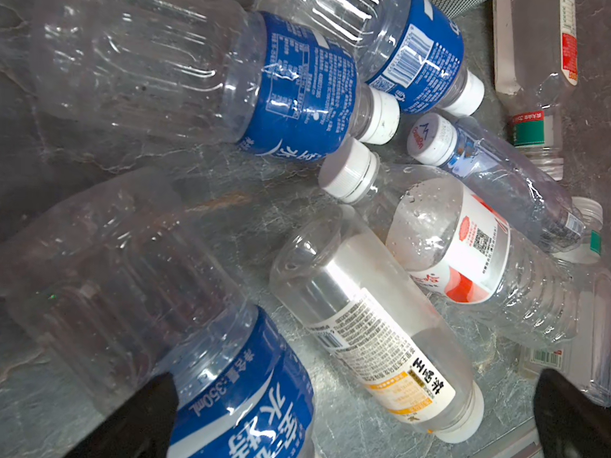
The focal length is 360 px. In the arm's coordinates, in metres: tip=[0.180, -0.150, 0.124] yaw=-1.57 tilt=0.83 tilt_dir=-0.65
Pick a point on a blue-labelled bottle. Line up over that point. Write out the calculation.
Blue-labelled bottle: at (149, 56)
Where the gripper would land: (266, 344)
Offset right in the picture ≈ -0.049 m
Offset up in the picture ≈ 0.100 m
Picture right, in the arm's axes = (cos(yaw), sin(yaw)) = (cos(-1.57), sin(-1.57)) = (0.001, -1.000)
Picture up, in the arm's axes = (-sin(yaw), cos(yaw)) = (1.000, 0.001)
Move = offset right × picture right + offset up × picture up = -0.049 × (0.001, -1.000) + 0.100 × (1.000, 0.001) = (0.100, 0.049) m
Goal = tip + move = (0.180, -0.150) + (0.100, 0.049) = (0.280, -0.101) m
Distance to move = √(0.100² + 0.049²) = 0.111 m
Lined up before moving (within 0.02 m)? 0.111 ≥ 0.02, so no
